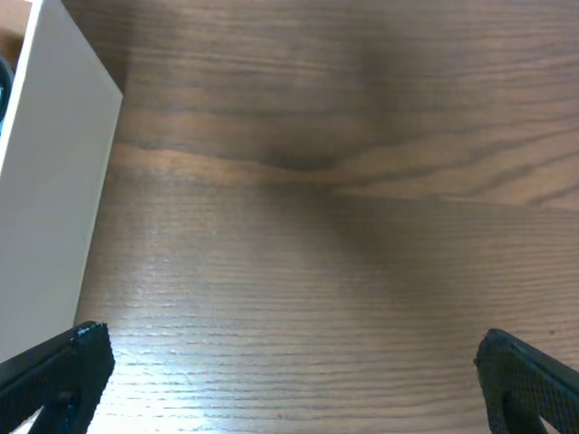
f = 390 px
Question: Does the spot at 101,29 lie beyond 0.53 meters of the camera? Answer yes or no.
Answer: no

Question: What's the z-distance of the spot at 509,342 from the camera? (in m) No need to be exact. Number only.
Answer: 0.08

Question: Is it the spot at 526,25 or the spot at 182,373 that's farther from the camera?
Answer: spot at 526,25

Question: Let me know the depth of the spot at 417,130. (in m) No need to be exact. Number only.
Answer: 0.27

